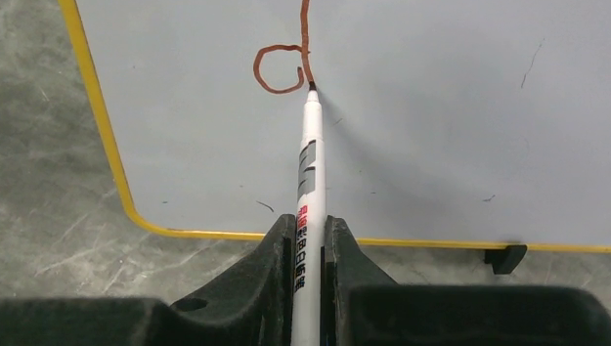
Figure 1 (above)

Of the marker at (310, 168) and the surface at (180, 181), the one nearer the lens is the marker at (310, 168).
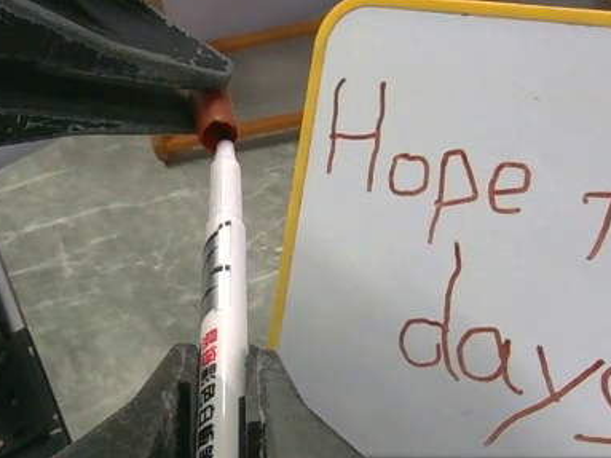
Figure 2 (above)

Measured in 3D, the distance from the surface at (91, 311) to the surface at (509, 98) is 38.6 centimetres.
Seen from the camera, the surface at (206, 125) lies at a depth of 18.4 centimetres.
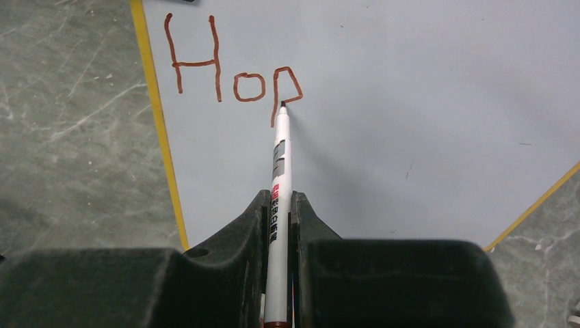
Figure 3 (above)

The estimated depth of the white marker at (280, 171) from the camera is 15.0 centimetres.
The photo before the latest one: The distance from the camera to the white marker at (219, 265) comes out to 15.4 centimetres.
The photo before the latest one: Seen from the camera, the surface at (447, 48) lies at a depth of 31.5 centimetres.
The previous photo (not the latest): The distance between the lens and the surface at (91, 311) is 55.9 centimetres.
